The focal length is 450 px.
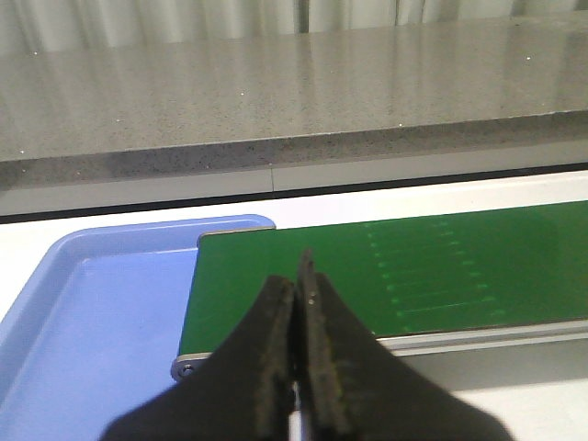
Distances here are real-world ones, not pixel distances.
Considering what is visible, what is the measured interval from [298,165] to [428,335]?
0.326 m

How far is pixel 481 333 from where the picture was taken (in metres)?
0.337

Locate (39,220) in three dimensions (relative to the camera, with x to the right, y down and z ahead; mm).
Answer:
(-348, 24, 626)

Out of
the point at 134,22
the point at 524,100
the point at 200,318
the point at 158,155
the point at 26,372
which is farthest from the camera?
the point at 134,22

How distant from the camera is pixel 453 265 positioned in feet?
1.295

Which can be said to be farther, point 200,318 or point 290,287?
point 200,318

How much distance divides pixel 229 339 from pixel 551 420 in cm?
36.4

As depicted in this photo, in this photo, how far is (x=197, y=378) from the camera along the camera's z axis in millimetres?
67

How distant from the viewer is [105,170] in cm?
59.4

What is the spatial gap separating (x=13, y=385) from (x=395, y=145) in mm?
487

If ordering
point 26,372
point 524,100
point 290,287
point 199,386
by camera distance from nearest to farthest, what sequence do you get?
point 199,386, point 290,287, point 26,372, point 524,100

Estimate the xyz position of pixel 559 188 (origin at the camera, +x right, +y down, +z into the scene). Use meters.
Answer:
(0.354, -0.018, 0.610)

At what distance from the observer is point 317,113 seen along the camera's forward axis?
64.9cm

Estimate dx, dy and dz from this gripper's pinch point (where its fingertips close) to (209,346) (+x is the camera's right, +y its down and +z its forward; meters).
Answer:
(-0.063, 0.074, 0.220)

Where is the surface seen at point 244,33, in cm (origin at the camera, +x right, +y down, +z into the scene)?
(-12.0, -40.5, 109.4)

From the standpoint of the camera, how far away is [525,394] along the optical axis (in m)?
0.366

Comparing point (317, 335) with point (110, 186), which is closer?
point (317, 335)

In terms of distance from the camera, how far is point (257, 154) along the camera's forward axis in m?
0.598

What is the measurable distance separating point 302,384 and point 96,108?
71.7 cm

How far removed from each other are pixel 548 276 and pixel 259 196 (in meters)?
0.376

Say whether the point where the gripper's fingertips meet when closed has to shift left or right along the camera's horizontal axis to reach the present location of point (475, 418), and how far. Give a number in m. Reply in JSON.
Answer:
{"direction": "right", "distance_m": 0.022}

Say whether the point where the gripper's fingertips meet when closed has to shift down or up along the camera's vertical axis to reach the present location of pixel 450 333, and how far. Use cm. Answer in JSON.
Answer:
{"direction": "down", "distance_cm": 6.4}

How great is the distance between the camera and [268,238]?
1.462 ft

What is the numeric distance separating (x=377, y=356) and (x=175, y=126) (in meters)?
0.607

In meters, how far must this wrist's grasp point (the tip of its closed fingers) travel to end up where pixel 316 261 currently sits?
0.295

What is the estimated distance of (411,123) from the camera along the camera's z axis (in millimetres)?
595
